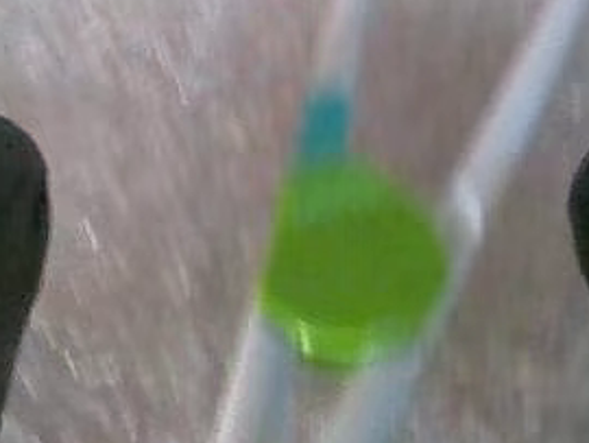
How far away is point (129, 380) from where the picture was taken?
0.12m

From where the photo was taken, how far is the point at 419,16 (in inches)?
6.40

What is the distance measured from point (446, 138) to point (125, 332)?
0.199ft

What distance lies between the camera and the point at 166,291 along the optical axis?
5.19 inches

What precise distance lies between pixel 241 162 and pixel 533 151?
48 millimetres

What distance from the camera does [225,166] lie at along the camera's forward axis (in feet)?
0.47

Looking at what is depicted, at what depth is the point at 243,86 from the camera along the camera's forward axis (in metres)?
0.15

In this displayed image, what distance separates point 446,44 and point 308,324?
0.217 ft

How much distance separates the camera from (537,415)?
0.12 metres

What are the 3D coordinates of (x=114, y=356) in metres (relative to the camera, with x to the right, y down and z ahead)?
(-0.026, 0.019, 0.127)

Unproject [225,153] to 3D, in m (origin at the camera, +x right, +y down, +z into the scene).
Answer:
(-0.012, -0.011, 0.146)

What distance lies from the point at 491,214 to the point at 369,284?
0.098 ft

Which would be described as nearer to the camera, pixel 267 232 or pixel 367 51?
pixel 267 232

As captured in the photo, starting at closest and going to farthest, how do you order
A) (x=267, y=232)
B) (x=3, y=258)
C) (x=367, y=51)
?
(x=3, y=258) → (x=267, y=232) → (x=367, y=51)

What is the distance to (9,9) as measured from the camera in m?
0.17

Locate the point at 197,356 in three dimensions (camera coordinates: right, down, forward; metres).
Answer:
(-0.014, 0.019, 0.127)

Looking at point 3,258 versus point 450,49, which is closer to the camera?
point 3,258

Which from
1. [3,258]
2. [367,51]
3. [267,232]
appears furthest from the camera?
[367,51]

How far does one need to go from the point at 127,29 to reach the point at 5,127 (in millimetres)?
71

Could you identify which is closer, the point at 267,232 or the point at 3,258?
the point at 3,258

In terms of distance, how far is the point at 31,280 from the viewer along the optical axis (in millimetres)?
95

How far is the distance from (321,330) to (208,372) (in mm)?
19

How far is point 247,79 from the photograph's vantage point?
0.15 m
